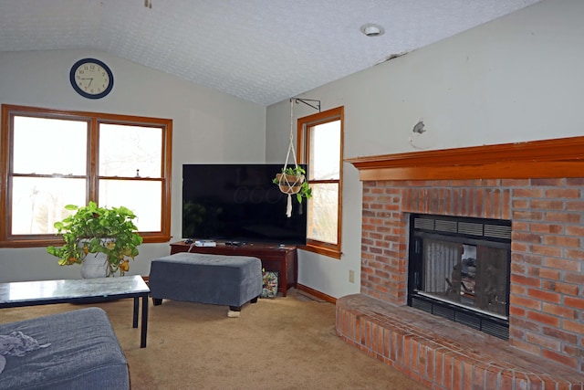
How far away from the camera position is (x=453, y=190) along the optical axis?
2.87m

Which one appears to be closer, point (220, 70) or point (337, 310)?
point (337, 310)

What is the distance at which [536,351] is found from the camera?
92.1 inches

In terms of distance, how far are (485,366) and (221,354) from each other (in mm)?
1597

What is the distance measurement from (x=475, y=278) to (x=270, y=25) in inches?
90.0

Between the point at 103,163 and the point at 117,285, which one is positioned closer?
the point at 117,285

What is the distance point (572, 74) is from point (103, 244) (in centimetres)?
367

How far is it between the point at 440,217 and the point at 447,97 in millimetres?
816

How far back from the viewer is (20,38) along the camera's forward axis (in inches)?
159

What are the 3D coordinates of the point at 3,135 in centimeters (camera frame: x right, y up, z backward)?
(-279, 57, -433)

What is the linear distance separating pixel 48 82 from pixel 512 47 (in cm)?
417

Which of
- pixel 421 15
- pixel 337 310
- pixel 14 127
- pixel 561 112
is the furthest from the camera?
pixel 14 127

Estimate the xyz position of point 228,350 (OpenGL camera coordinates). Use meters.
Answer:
(-0.42, -1.04, -3.01)

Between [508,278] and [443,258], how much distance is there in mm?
563

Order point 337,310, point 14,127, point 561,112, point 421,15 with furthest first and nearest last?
point 14,127 → point 337,310 → point 421,15 → point 561,112

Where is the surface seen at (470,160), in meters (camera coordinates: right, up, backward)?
(1.04, 0.20, -2.63)

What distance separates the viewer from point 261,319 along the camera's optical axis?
12.2 feet

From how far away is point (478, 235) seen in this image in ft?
9.21

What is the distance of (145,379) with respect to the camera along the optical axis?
8.29ft

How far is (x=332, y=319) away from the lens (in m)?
3.73

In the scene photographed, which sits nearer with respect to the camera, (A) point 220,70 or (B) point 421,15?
(B) point 421,15

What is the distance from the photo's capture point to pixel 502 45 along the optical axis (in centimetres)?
263

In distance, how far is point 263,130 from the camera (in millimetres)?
5559
